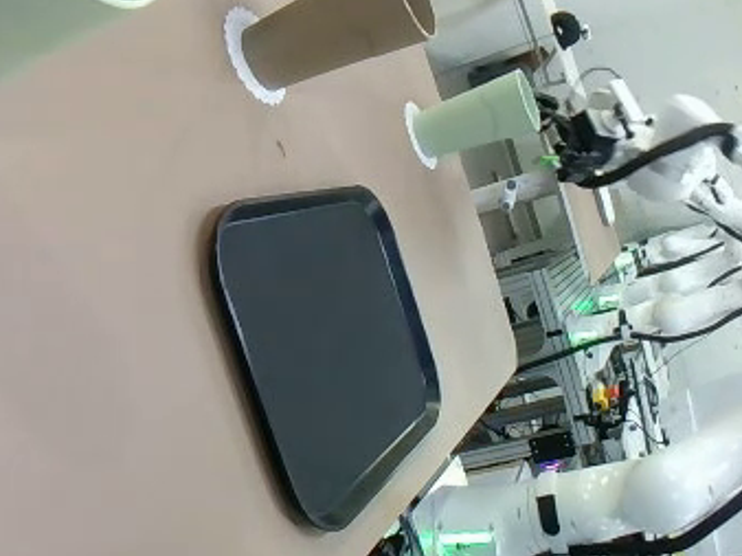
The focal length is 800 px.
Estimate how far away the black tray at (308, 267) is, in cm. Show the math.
Actual size ≈ 26.3 cm
Opposite edges: (284, 195), (377, 488)
Apparent size = √((377 − 284)² + (488 − 195)²) = 307 px
Depth = focal length × actual size ÷ apparent size = 800 × 26.3 ÷ 307 = 68.5 cm
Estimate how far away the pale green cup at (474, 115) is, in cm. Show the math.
Actual size ≈ 7.4 cm
Opposite edges: (466, 92), (484, 144)
Apparent size = √((484 − 466)² + (144 − 92)²) = 55 px
Depth = focal length × actual size ÷ apparent size = 800 × 7.4 ÷ 55 = 107.6 cm
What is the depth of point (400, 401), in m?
0.792
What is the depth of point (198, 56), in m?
0.586
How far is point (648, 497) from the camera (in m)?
1.004
